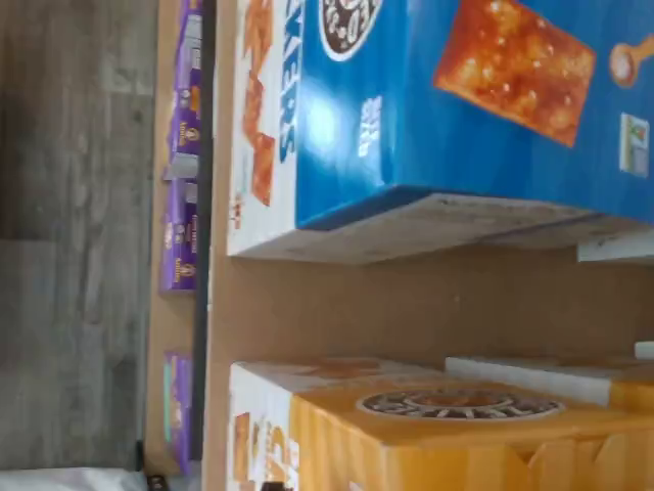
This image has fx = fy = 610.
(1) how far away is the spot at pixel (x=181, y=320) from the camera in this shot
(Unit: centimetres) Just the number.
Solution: 94.7
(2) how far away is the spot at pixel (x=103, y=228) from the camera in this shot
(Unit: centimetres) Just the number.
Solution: 98.3
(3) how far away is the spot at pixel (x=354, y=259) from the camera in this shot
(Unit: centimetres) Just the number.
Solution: 31.2
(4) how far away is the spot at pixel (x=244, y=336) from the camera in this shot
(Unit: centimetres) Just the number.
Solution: 32.3
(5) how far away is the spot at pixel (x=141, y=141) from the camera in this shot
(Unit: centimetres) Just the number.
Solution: 101.3
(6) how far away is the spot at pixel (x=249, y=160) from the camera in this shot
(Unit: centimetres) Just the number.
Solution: 27.3
